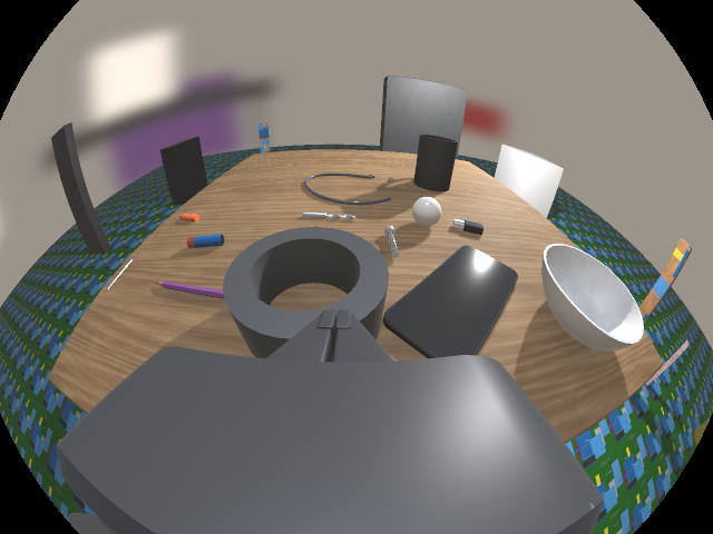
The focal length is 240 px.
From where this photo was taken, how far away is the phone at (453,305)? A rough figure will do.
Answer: 189 millimetres
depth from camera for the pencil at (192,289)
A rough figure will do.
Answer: 192 millimetres
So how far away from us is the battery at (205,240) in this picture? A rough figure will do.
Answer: 250 millimetres
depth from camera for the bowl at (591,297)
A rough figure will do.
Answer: 191 millimetres
